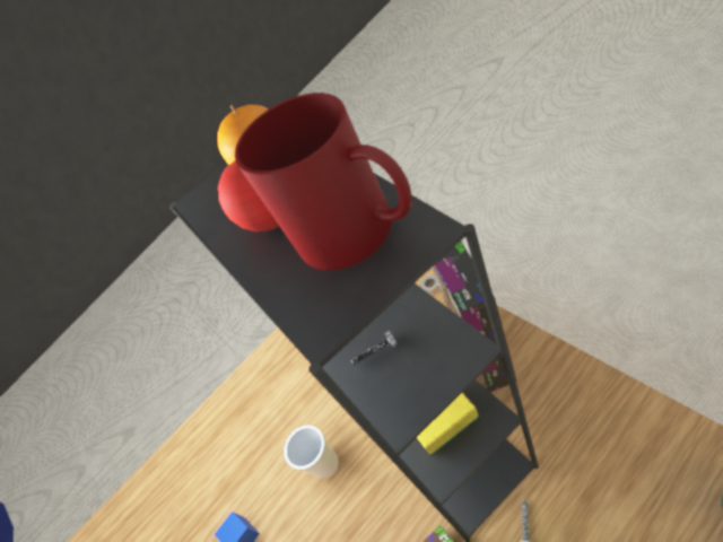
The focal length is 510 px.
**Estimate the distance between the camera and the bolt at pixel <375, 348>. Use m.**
0.586

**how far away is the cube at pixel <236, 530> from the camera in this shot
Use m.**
0.901

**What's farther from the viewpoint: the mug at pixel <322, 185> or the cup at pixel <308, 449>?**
cup

